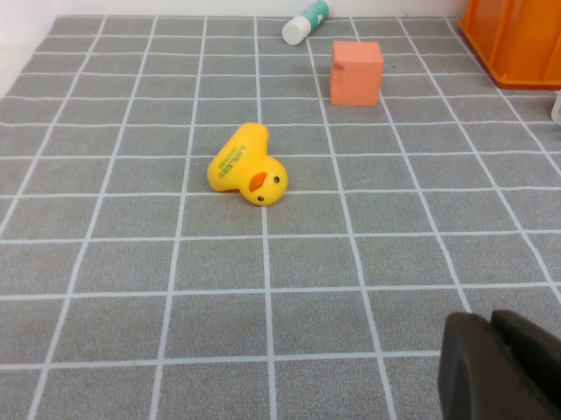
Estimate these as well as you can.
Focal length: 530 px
Which one is more in the foreground, pixel (x=493, y=246) or pixel (x=193, y=116)?
pixel (x=493, y=246)
what is distance of pixel (x=176, y=329) to the camera
[m]
roughly 0.254 m
Say the depth of pixel (x=357, y=198). [m]
roughly 0.328 m
